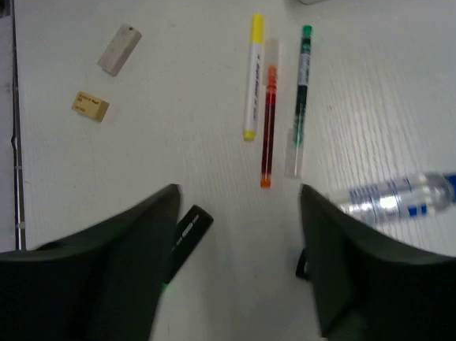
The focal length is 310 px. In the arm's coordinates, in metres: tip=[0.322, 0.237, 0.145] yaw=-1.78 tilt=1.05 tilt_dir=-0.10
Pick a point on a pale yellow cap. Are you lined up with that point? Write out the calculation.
Pale yellow cap: pixel (258, 20)
Where the gripper would land if lowered straight down: (275, 199)
Offset right in the picture: about -0.014 m
Offset up in the picture: about 0.172 m
Picture right, in the arm's axes = (cos(yaw), sin(yaw)) = (cos(-1.78), sin(-1.78)) = (-0.208, -0.978)
Picture up, in the arm's axes = (-sin(yaw), cos(yaw)) = (0.978, -0.208)
Move = offset right * picture right + offset up * picture up = -0.014 * (-0.208, -0.978) + 0.172 * (0.978, -0.208) = (0.171, -0.022) m
Goal = tip + move = (0.322, 0.237) + (0.171, -0.022) = (0.493, 0.215) m
Length of the move = sqrt(0.171^2 + (-0.022)^2) = 0.172 m
Lined up (within 0.02 m)? 0.172 >= 0.02, so no
